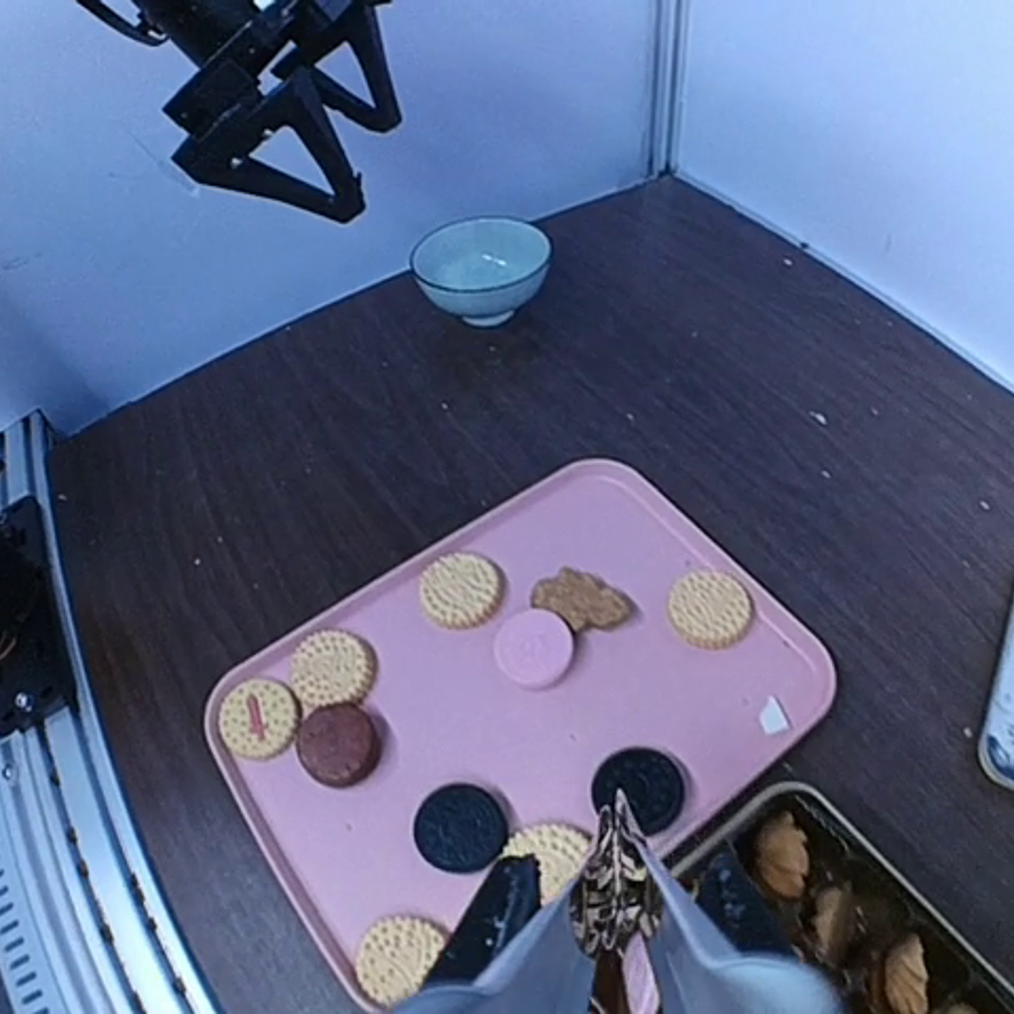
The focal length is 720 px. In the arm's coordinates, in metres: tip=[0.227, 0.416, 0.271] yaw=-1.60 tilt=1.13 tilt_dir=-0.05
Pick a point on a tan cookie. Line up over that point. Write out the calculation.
Tan cookie: at (260, 712)
Going straight down, the gripper lands at: (602, 971)
Offset right in the image ≈ -0.186 m
Offset up in the image ≈ 0.126 m
Image right, in the arm's axes = (cos(yaw), sin(yaw)) = (cos(-1.60), sin(-1.60)) = (-0.029, -1.000)
Image up, in the arm's axes = (-sin(yaw), cos(yaw)) = (1.000, -0.029)
Move = offset right * image right + offset up * image up = -0.186 * (-0.029, -1.000) + 0.126 * (1.000, -0.029) = (0.131, 0.182) m
New position = tip + move = (0.227, 0.416) + (0.131, 0.182) = (0.358, 0.598) m
Length of the move = sqrt(0.131^2 + 0.182^2) = 0.224 m
Lined up already (within 0.02 m)? 0.224 >= 0.02, so no
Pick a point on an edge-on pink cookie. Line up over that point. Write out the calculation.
Edge-on pink cookie: at (533, 649)
Going straight down, the gripper lands at: (602, 971)
Offset right in the image ≈ -0.035 m
Offset up in the image ≈ 0.171 m
Image right, in the arm's axes = (cos(yaw), sin(yaw)) = (cos(-1.60), sin(-1.60)) = (-0.029, -1.000)
Image up, in the arm's axes = (-sin(yaw), cos(yaw)) = (1.000, -0.029)
Move = offset right * image right + offset up * image up = -0.035 * (-0.029, -1.000) + 0.171 * (1.000, -0.029) = (0.172, 0.030) m
New position = tip + move = (0.227, 0.416) + (0.172, 0.030) = (0.399, 0.446) m
Length of the move = sqrt(0.172^2 + 0.030^2) = 0.175 m
Lined up already (within 0.02 m)? 0.175 >= 0.02, so no
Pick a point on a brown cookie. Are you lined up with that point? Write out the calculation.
Brown cookie: at (579, 596)
Going straight down, the gripper lands at: (602, 971)
Offset right in the image ≈ -0.011 m
Offset up in the image ≈ 0.204 m
Image right, in the arm's axes = (cos(yaw), sin(yaw)) = (cos(-1.60), sin(-1.60)) = (-0.029, -1.000)
Image up, in the arm's axes = (-sin(yaw), cos(yaw)) = (1.000, -0.029)
Move = offset right * image right + offset up * image up = -0.011 * (-0.029, -1.000) + 0.204 * (1.000, -0.029) = (0.204, 0.005) m
New position = tip + move = (0.227, 0.416) + (0.204, 0.005) = (0.431, 0.421) m
Length of the move = sqrt(0.204^2 + 0.005^2) = 0.204 m
Lined up (within 0.02 m)? 0.204 >= 0.02, so no
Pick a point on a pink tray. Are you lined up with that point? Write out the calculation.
Pink tray: at (457, 723)
Going straight down, the gripper lands at: (602, 971)
Offset right in the image ≈ -0.075 m
Offset up in the image ≈ 0.130 m
Image right, in the arm's axes = (cos(yaw), sin(yaw)) = (cos(-1.60), sin(-1.60)) = (-0.029, -1.000)
Image up, in the arm's axes = (-sin(yaw), cos(yaw)) = (1.000, -0.029)
Move = offset right * image right + offset up * image up = -0.075 * (-0.029, -1.000) + 0.130 * (1.000, -0.029) = (0.132, 0.071) m
New position = tip + move = (0.227, 0.416) + (0.132, 0.071) = (0.359, 0.487) m
Length of the move = sqrt(0.132^2 + 0.071^2) = 0.150 m
Lined up (within 0.02 m)? 0.150 >= 0.02, so no
